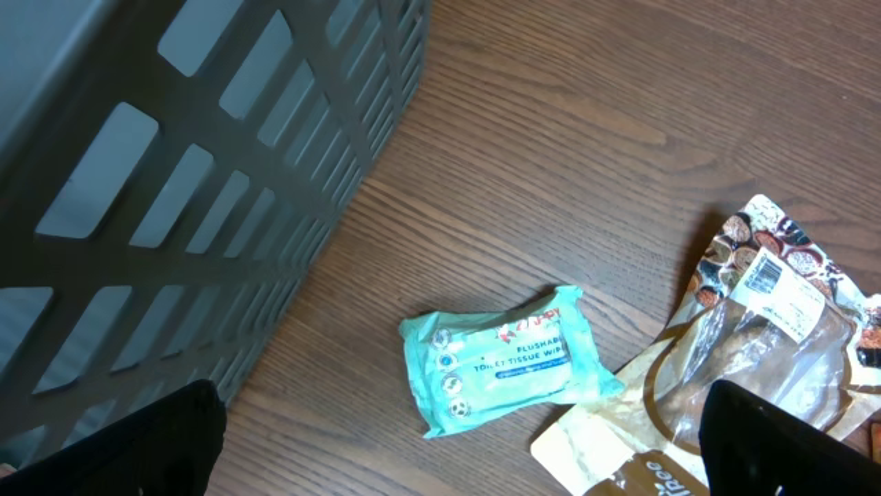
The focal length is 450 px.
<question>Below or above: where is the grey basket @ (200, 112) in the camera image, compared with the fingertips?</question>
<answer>Above</answer>
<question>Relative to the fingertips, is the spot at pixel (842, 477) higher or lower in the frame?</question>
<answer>Lower</answer>
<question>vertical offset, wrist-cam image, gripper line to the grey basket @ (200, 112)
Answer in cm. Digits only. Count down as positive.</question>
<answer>-5.4</answer>
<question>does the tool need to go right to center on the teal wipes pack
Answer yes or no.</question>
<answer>Yes</answer>
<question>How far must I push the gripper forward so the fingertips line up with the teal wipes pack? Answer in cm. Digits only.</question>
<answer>14.5</answer>
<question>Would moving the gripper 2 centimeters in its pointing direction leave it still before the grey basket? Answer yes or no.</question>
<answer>Yes</answer>
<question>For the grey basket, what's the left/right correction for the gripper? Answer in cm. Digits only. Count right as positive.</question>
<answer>-5.9</answer>
